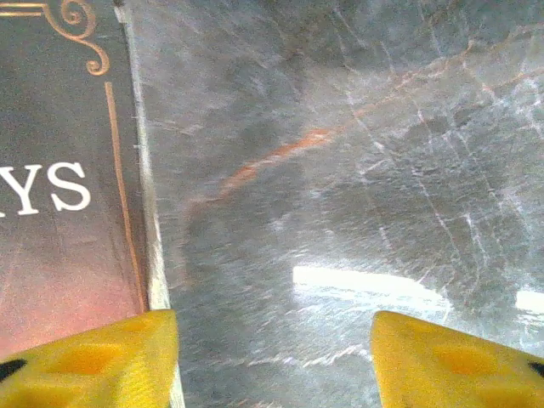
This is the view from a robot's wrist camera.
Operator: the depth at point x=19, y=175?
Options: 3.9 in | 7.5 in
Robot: 7.5 in
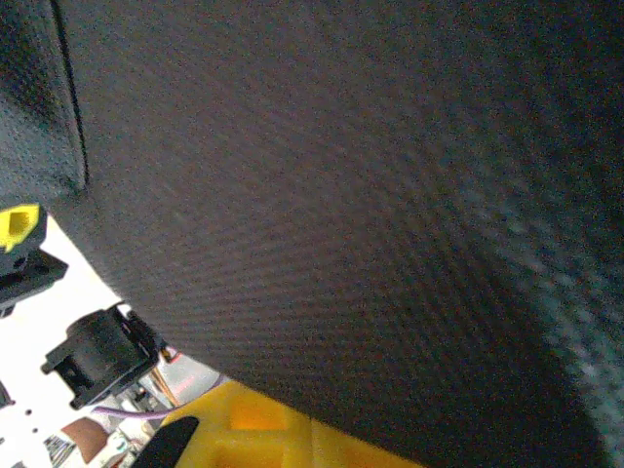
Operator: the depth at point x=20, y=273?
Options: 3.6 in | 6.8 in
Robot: 6.8 in
